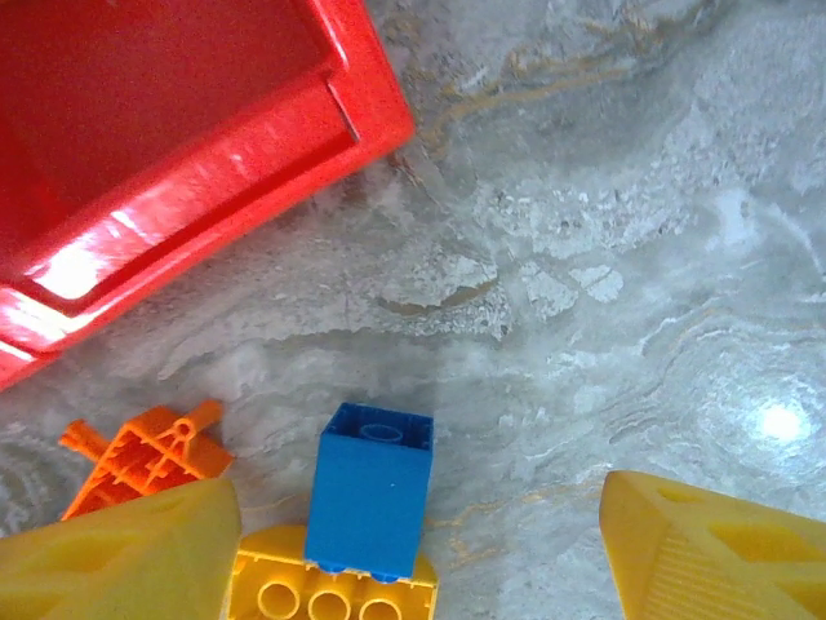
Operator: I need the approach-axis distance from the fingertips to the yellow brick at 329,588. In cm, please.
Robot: In the gripper's forward direction, the gap from the tips to the yellow brick at 329,588 measures 3.3 centimeters.
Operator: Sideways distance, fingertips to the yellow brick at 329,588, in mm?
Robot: Relative to the jaws, the side-to-side position of the yellow brick at 329,588 is 27 millimeters left.
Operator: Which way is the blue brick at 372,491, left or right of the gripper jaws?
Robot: For alignment with the blue brick at 372,491, the direction of travel is left.
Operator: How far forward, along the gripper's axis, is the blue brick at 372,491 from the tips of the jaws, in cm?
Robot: In the pointing direction, the distance still to close between the jaws and the blue brick at 372,491 is 3.6 centimeters.
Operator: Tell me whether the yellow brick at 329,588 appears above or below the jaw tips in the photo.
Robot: The yellow brick at 329,588 appears below the jaw tips in the photo.
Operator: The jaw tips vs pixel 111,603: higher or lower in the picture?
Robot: In the picture, the jaw tips appear higher than pixel 111,603.
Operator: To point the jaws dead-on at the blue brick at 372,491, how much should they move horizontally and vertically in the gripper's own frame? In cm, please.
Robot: Aligning the claw with the blue brick at 372,491 in the end effector's frame takes 1.3 centimeters left and 3.4 centimeters down.
